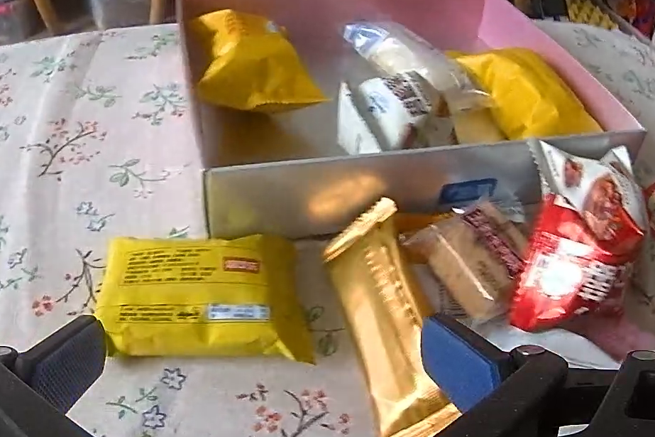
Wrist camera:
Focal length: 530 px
Input: Where would you grab the yellow packet located at x=182, y=297, its left or right side, to pull it out toward the nearest side edge of the image?
Output: left
Input: Would a person facing the camera need to reach to their left to get the yellow packet located at x=182, y=297?
Output: no
